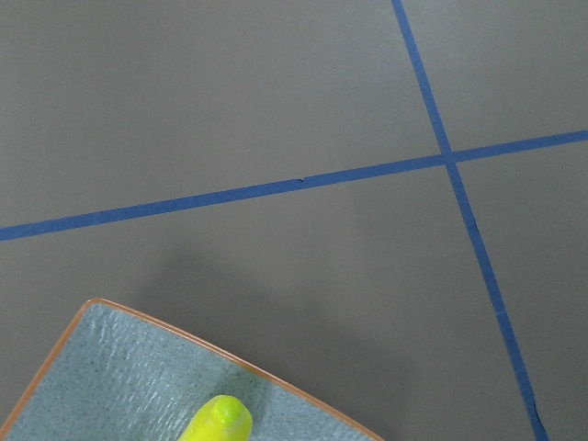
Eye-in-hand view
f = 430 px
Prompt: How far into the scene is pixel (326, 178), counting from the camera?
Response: 14.3 in.

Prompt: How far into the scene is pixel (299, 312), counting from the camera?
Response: 13.0 in.

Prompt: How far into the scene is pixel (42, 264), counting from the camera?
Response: 12.6 in.

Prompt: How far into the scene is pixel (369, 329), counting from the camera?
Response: 13.1 in.

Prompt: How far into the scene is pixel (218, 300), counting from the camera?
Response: 12.9 in.

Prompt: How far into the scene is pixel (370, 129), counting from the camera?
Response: 14.9 in.

